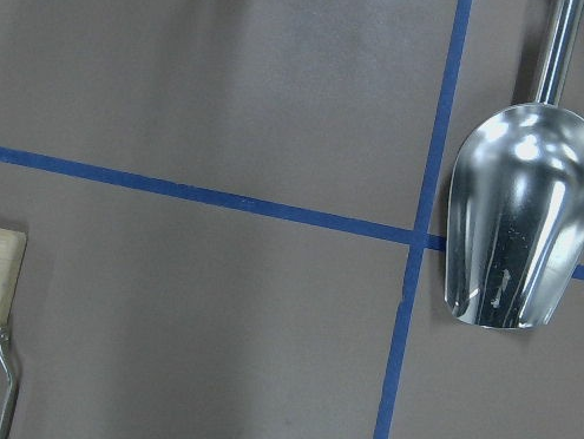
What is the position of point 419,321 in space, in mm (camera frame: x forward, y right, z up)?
(371, 87, -70)

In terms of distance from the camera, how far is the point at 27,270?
37.1cm

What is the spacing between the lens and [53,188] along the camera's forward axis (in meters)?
0.374

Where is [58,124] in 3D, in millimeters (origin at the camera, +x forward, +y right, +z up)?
(377, -160, 65)

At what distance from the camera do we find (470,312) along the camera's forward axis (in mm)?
356

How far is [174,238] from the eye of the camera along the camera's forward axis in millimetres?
373

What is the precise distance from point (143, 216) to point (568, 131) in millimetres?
278

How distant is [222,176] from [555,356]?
0.259m

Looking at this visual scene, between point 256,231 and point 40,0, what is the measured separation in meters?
0.220

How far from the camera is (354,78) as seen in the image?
14.98 inches

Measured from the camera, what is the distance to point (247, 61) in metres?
0.381

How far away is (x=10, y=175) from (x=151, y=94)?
0.110 metres

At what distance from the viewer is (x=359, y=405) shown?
1.205 ft

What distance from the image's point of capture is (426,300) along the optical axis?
0.372 m

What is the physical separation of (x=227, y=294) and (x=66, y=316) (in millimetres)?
108

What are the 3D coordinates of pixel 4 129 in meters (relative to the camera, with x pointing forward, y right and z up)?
(0.376, -0.197, 0.062)

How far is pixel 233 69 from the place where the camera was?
0.380 metres

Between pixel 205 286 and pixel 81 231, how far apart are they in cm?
9.2
